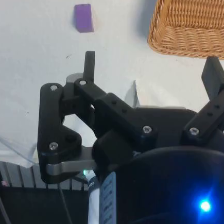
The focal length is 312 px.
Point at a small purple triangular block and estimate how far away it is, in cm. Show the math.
Location: (83, 17)
Edge pixels: (80, 4), (84, 32)
Apparent size = √((84 − 80)² + (32 − 4)²) = 28 px
Real size ≈ 5.0 cm
Distance from the camera = focal length × real size ÷ apparent size = 312 × 5.0 ÷ 28 = 55.7 cm
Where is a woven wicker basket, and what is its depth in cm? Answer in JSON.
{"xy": [196, 48], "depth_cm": 56.5}
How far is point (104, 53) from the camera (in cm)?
64.3
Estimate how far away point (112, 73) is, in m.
0.681
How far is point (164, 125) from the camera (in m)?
0.144
